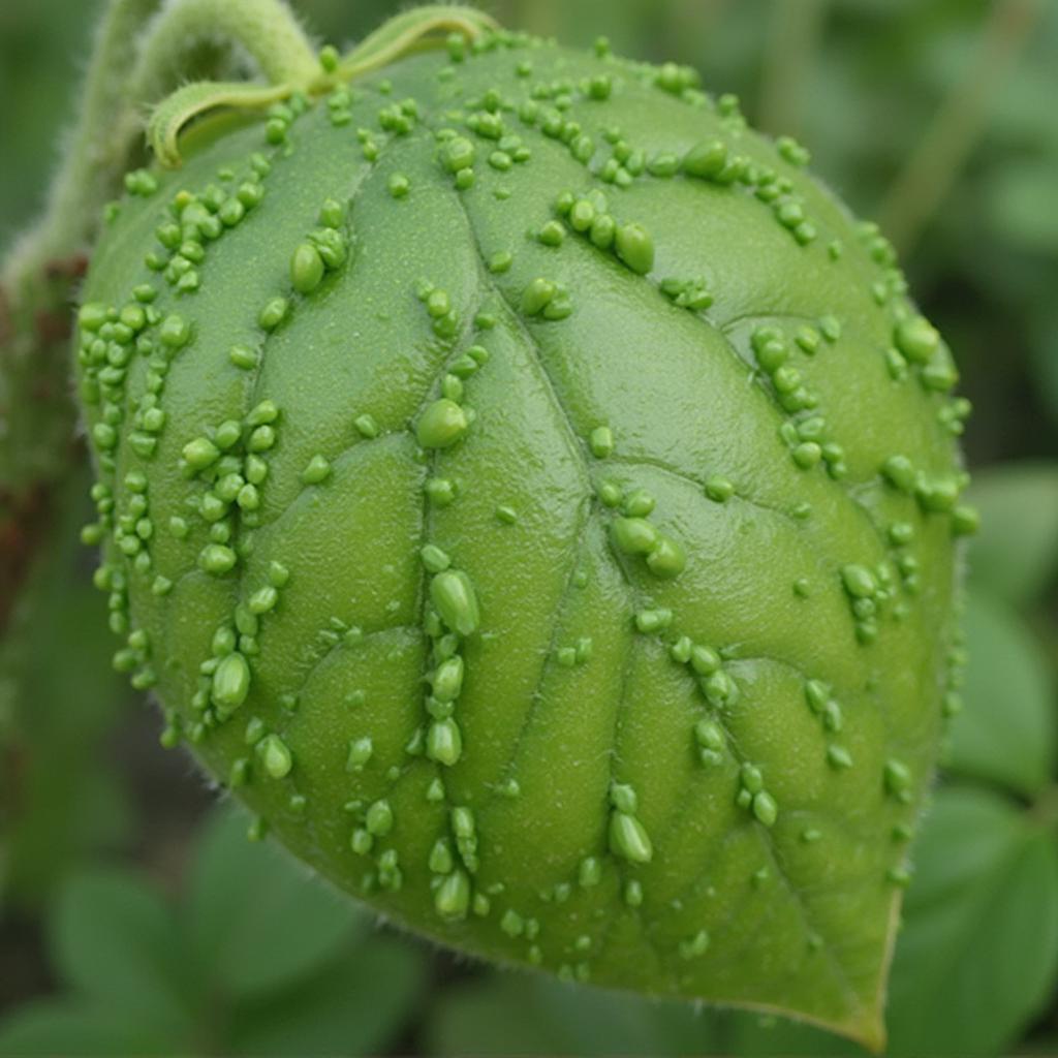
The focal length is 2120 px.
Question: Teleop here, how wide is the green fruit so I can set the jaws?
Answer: 48 mm

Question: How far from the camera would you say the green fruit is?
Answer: 115 mm

